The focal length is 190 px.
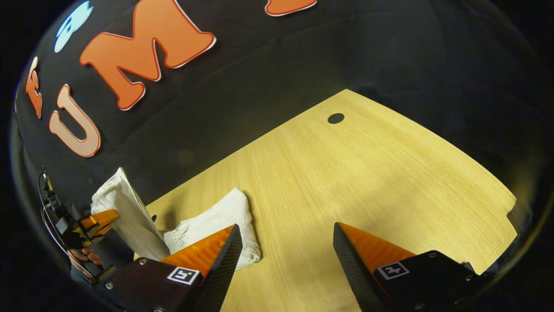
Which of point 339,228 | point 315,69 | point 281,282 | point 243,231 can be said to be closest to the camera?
point 339,228

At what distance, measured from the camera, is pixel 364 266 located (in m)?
0.078

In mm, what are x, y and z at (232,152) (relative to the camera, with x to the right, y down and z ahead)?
(-162, -12, 655)

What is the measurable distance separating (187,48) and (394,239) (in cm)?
63.6

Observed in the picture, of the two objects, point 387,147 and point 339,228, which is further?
point 387,147

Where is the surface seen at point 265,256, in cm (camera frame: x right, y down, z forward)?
(-2.3, 22.0, 31.1)

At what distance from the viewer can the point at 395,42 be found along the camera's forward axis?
368 mm

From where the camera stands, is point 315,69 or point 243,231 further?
point 315,69

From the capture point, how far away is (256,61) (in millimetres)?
453

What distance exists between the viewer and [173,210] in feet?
1.890

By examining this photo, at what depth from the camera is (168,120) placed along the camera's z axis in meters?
0.490

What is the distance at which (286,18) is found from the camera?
37.4 centimetres

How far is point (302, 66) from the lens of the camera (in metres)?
0.501

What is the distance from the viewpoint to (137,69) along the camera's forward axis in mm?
342

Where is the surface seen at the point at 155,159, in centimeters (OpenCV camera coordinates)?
(-43.6, 2.1, 56.5)

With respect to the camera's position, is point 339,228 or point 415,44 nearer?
point 339,228

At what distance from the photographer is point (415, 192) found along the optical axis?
25.0 cm

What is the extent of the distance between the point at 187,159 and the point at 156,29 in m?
0.499

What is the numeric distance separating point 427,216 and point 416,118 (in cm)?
45.4

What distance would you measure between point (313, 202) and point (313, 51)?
47.9cm

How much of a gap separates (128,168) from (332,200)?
0.704 meters

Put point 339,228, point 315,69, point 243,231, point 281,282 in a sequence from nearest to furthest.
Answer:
point 339,228 → point 281,282 → point 243,231 → point 315,69

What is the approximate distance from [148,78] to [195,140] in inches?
10.92
